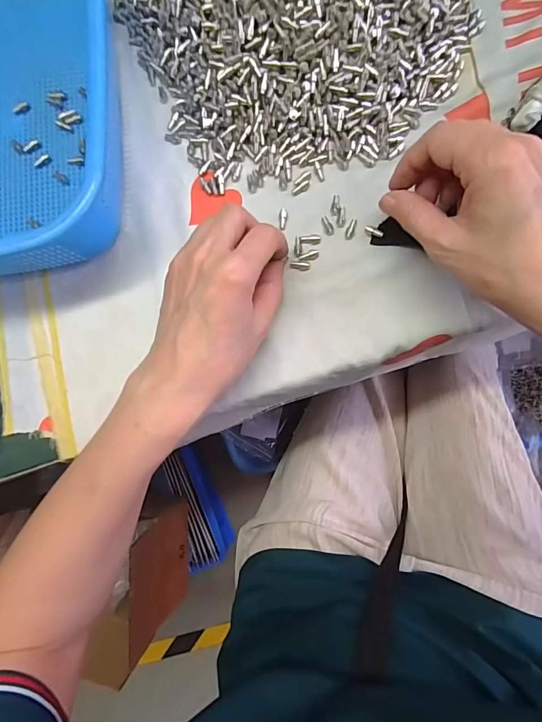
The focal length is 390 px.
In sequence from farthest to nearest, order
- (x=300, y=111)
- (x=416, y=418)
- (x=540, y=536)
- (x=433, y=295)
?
(x=416, y=418) > (x=540, y=536) > (x=300, y=111) > (x=433, y=295)

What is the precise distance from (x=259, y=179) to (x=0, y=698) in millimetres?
335

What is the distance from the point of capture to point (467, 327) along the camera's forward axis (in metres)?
0.25

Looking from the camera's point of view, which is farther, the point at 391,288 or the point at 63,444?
the point at 63,444

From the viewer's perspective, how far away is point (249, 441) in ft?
3.10

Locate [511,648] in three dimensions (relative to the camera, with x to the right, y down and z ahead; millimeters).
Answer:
(197, 236, 324)

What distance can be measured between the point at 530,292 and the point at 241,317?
0.466ft

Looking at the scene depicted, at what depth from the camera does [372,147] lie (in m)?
0.27

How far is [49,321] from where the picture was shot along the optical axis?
29.4 centimetres

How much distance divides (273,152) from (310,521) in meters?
0.34

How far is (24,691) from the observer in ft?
0.68

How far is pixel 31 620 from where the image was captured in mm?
226

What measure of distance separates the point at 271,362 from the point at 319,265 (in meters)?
0.07

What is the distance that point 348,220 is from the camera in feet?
0.88

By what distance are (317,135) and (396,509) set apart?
389 millimetres

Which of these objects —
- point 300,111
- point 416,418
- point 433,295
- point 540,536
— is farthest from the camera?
point 416,418

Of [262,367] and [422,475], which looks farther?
[422,475]

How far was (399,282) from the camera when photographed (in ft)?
0.83

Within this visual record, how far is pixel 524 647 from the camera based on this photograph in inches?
12.78

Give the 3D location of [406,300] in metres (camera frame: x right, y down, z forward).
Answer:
(0.086, -0.038, 0.250)

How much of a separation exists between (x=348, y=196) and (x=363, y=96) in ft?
0.21

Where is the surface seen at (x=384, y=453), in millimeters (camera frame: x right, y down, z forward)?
(134, 109, 464)

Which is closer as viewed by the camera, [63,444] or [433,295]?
[433,295]
